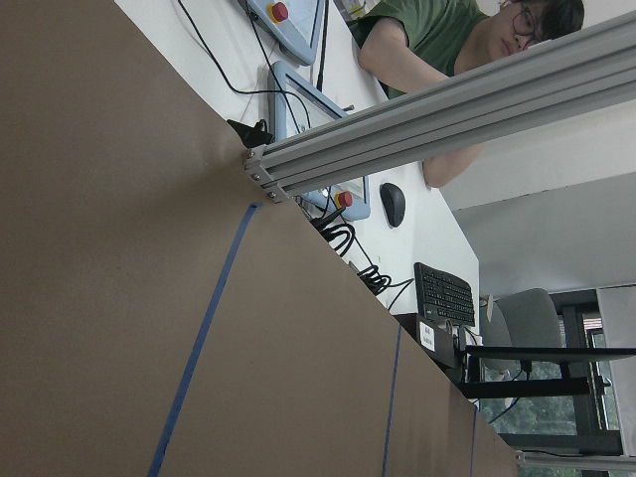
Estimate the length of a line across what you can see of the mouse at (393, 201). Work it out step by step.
Real span: about 10.1 cm
Endpoints: (388, 183), (400, 223)
Span in the image = sqrt((400 - 388)^2 + (223 - 183)^2) = 42 px
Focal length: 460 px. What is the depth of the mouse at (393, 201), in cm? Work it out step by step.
Depth = focal length * real span / span in the image = 460 * 10.1 / 42 = 110.6 cm
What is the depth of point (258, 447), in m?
0.468
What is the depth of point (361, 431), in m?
0.637
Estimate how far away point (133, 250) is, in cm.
38.7
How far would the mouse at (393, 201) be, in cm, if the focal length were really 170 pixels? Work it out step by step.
Depth = focal length * real span / span in the image = 170 * 10.1 / 42 = 40.9 cm
